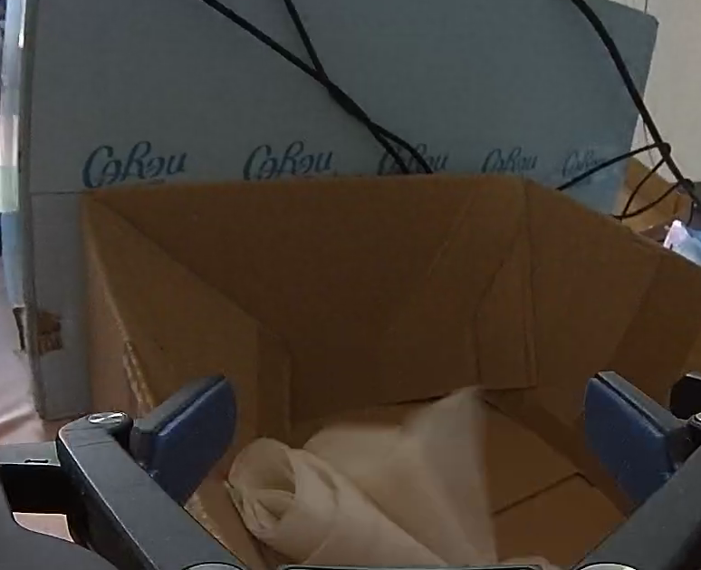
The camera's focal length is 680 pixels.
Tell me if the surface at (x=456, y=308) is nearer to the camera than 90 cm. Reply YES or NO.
YES
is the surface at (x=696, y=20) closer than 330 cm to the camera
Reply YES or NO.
YES
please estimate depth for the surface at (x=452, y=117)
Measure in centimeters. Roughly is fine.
About 41 cm.
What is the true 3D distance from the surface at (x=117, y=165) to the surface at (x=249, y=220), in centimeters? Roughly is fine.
8 cm or so.
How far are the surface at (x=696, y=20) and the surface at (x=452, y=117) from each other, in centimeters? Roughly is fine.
That's roughly 171 cm.
